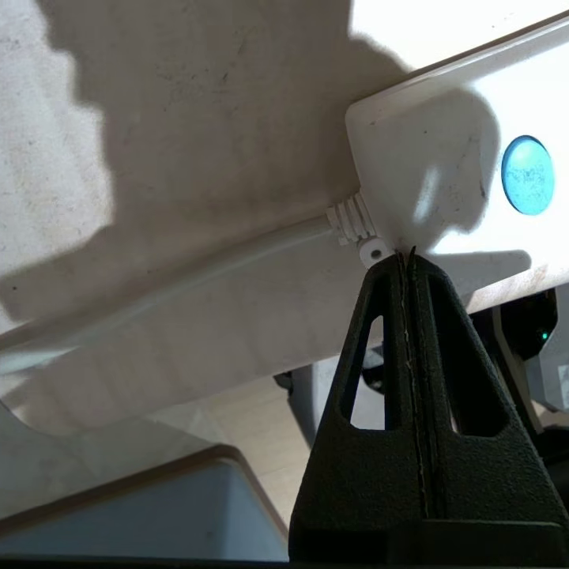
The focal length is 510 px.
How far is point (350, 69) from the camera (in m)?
0.132
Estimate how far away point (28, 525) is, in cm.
109.8
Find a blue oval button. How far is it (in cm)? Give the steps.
Pixel: (525, 168)
Edges: (527, 136), (527, 214)
Size in pixels = 214 − 136 = 78 px
True size ≈ 1.9 cm
Distance = focal length × true size ÷ size in pixels = 510 × 1.9 ÷ 78 = 12.4 cm
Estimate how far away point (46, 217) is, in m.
0.137
